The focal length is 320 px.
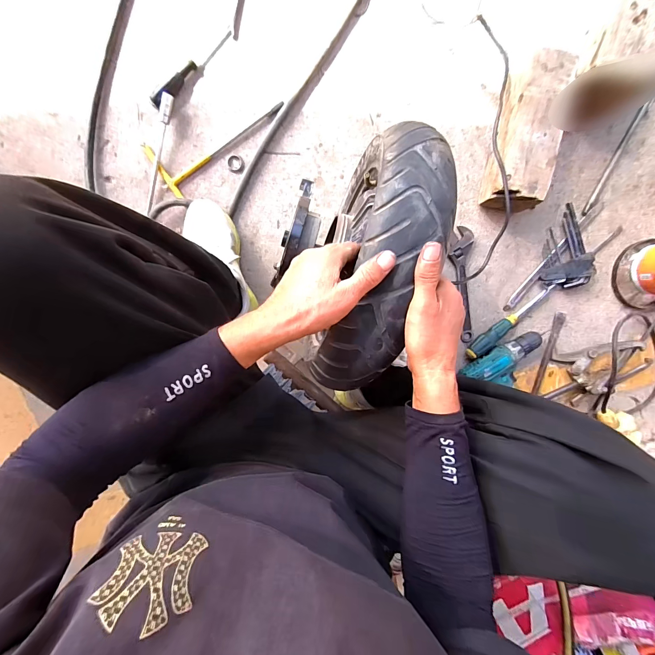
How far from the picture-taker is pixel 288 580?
212 millimetres

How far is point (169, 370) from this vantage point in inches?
10.80

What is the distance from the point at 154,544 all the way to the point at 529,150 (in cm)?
74.8

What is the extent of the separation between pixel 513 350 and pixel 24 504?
0.75m

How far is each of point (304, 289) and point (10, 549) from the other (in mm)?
256

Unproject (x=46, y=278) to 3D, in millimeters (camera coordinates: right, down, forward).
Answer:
(-212, -37, 241)

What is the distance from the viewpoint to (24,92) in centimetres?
77.3

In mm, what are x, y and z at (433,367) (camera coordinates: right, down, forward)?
(102, 38, 308)

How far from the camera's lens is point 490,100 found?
2.094 feet

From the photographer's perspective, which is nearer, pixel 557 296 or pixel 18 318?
pixel 18 318

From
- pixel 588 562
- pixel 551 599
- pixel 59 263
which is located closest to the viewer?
pixel 59 263

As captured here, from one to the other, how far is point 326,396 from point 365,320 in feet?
0.95

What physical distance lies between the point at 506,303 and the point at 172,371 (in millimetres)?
681

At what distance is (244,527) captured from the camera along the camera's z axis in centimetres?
24.5

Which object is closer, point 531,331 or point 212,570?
point 212,570

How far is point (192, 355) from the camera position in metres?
0.28

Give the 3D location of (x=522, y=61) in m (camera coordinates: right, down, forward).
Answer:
(0.364, -0.497, 0.597)

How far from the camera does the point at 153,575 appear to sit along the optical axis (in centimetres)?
18.3

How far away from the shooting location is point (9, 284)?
22.8 centimetres

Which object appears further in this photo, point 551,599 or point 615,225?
point 615,225

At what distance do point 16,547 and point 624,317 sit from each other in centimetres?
96.3

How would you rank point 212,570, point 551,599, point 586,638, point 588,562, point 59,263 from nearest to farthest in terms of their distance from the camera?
point 212,570 < point 59,263 < point 588,562 < point 586,638 < point 551,599

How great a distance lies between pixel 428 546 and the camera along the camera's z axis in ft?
1.04
